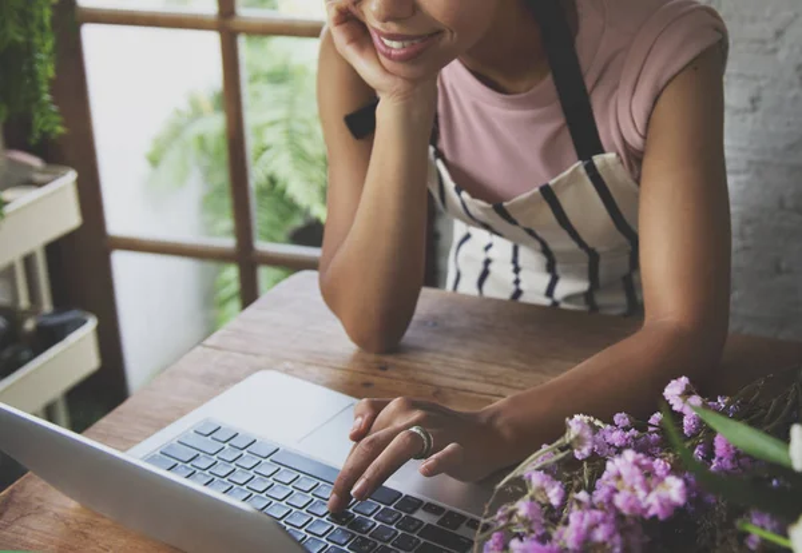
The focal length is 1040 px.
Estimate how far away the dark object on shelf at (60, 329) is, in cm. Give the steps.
Opposite edges: (32, 349), (89, 314)
True span ~ 12.4 cm
Span in the image = sqrt((89 - 32)**2 + (349 - 314)**2) = 67 px
Depth = focal length * true span / span in the image = 1040 * 12.4 / 67 = 192.5 cm
